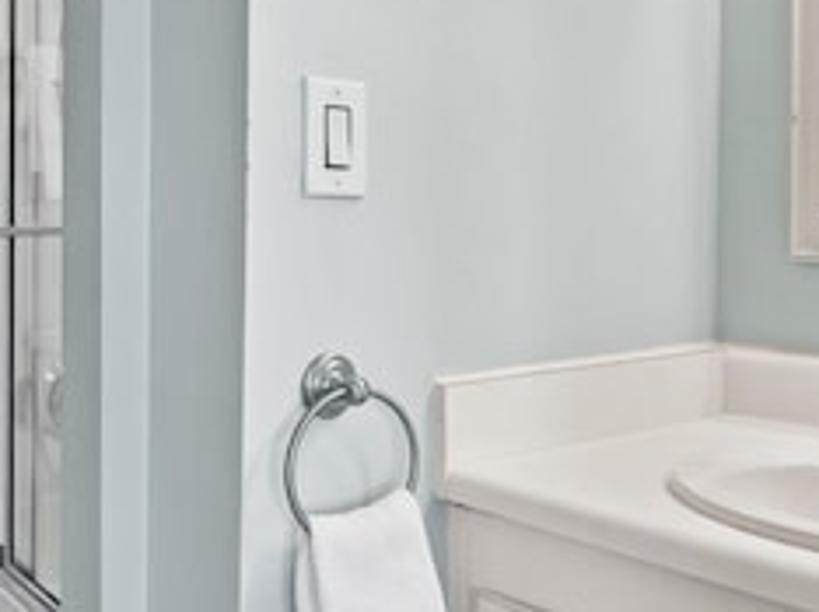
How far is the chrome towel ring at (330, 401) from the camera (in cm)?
105.9
